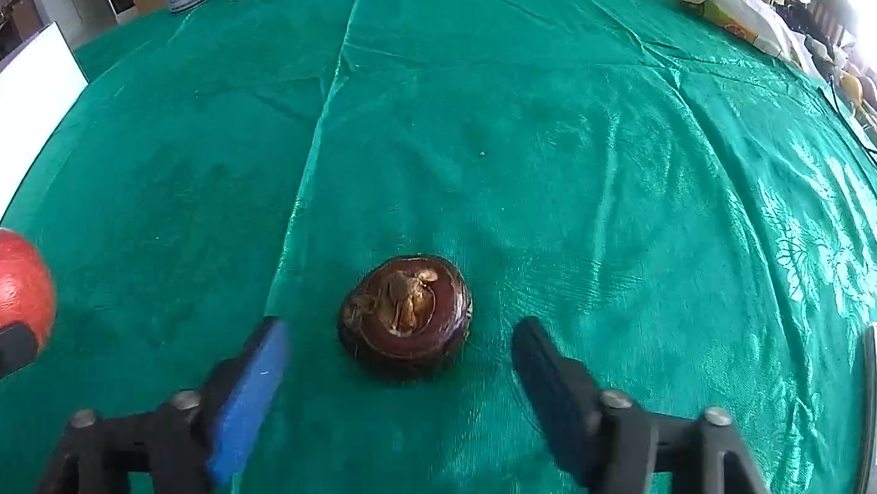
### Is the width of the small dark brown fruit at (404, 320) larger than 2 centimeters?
Yes.

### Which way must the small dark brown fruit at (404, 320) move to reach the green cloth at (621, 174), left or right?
right

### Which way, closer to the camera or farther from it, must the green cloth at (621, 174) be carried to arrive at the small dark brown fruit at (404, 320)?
closer

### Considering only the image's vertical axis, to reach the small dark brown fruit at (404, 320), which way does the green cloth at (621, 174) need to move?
down

